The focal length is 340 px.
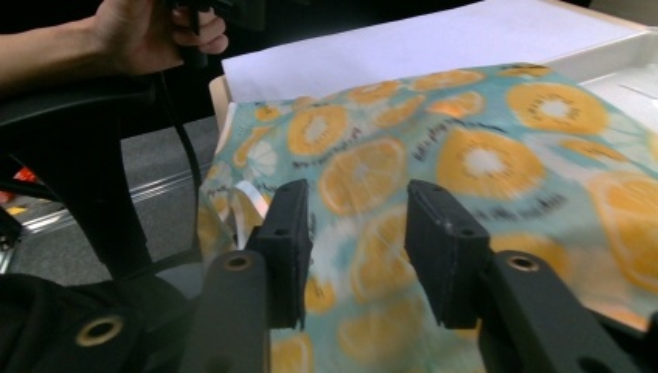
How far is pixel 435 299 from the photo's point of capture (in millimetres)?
79

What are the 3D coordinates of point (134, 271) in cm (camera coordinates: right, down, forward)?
(-29.1, 12.8, 50.3)

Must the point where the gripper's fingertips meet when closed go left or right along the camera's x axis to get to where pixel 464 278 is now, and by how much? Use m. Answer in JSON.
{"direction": "right", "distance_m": 0.020}

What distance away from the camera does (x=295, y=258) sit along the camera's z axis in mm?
78

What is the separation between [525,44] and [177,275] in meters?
0.500

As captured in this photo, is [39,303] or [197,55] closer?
[39,303]

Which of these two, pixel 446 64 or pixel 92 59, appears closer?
pixel 92 59

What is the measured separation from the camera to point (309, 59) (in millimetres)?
451

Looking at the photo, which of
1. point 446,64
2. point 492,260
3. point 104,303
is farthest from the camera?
point 446,64

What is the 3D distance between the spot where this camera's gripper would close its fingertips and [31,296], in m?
0.300

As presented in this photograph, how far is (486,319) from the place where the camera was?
0.067 metres

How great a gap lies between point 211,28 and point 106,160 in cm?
20.8

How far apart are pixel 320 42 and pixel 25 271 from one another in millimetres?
1317

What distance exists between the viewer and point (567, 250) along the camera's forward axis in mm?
138

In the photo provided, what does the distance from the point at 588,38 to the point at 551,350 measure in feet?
1.706

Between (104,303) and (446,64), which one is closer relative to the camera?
(104,303)

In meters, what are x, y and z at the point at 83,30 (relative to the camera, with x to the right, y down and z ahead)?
(-0.226, -0.143, 0.308)

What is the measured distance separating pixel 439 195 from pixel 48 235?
1.599 m

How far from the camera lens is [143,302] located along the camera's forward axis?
313 mm

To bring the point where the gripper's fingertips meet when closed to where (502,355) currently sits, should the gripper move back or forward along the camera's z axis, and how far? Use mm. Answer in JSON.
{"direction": "back", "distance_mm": 51}

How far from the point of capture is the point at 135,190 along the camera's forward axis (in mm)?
1411

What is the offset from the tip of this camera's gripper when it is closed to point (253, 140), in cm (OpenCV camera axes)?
(-6.7, -4.2, 15.2)

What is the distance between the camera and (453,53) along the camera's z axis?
42.4 centimetres

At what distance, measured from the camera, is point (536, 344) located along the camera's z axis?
4.7cm

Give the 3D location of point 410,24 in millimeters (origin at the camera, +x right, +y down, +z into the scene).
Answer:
(124, -246, 510)

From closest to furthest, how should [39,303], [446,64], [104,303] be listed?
[39,303], [104,303], [446,64]

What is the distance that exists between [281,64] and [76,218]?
33.2 cm
